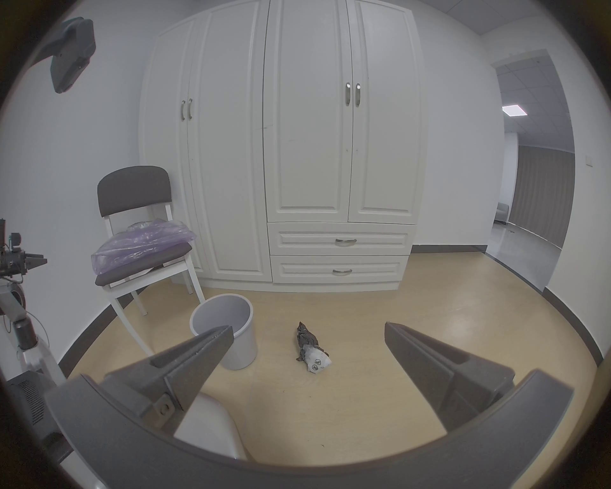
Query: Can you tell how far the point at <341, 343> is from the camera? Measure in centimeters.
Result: 66.3
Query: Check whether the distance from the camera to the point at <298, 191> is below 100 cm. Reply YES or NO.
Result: YES
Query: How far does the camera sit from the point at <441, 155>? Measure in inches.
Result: 42.9
